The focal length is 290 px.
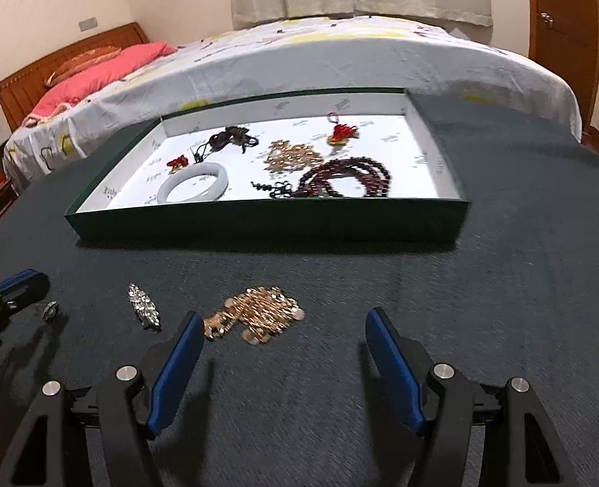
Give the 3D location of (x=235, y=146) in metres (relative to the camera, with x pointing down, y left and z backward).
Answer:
(-0.106, 0.070, -0.295)

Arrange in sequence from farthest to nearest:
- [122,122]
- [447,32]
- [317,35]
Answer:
[447,32]
[122,122]
[317,35]

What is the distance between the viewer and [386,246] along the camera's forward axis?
17.1 cm

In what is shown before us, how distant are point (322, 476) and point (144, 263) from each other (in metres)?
0.18

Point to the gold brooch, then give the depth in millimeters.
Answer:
(259,312), 148 millimeters

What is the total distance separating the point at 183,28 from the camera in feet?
5.07

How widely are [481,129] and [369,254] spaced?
0.25 m

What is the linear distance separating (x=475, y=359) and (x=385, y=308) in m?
0.06

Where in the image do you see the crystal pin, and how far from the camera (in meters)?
(144, 306), 0.154 meters

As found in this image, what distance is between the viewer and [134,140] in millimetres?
297

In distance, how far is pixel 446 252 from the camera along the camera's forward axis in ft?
0.53

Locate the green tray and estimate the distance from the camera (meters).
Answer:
(262, 224), 0.175 meters

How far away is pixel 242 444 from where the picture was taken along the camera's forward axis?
0.340ft

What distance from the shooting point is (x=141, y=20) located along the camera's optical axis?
57.97 inches

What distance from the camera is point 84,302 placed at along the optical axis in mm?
171

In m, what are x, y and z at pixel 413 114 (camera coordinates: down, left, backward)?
(-0.132, -0.119, -0.256)

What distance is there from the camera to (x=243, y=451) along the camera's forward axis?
0.10 meters

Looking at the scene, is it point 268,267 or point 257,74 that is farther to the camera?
point 257,74

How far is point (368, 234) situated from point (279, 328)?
0.08 metres

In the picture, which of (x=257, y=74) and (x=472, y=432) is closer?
(x=472, y=432)

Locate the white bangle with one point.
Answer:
(193, 184)
